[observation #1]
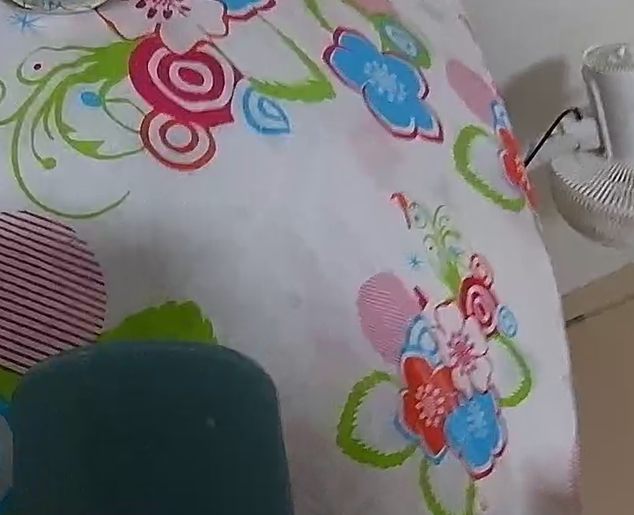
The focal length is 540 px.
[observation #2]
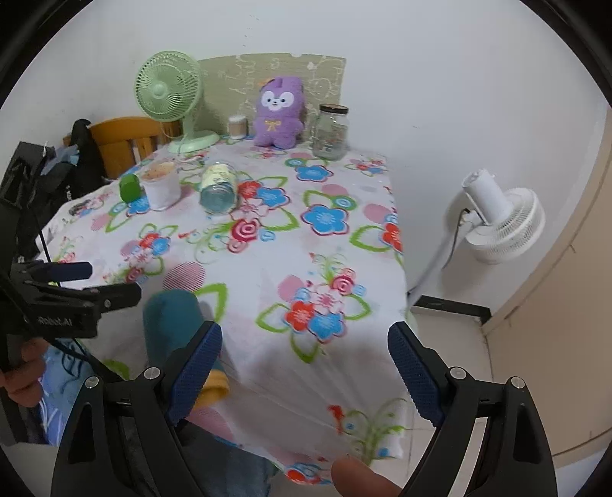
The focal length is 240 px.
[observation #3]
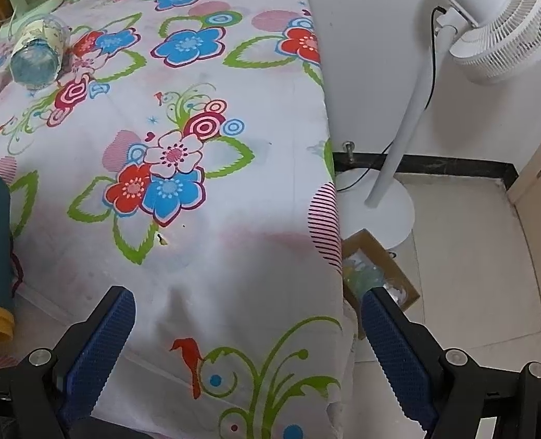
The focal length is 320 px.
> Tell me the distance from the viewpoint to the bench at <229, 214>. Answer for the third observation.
Roughly 0.181 metres.
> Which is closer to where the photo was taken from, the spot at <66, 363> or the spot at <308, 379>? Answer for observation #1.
The spot at <66, 363>.
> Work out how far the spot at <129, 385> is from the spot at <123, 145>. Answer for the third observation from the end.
Roughly 0.117 metres.
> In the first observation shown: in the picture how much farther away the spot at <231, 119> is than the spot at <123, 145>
Roughly 0.034 metres.
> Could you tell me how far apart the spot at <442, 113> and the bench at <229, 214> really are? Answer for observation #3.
Roughly 0.924 metres.
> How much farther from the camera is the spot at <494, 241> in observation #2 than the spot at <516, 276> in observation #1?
0.179 metres.
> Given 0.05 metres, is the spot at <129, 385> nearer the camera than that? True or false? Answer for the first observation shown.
False.
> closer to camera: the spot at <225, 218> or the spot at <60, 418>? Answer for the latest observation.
The spot at <60, 418>.
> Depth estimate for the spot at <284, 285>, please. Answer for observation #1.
Roughly 0.194 metres.
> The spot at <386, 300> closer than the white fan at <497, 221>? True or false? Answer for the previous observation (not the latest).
True.
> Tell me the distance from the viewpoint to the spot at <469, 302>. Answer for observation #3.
Roughly 0.851 metres.
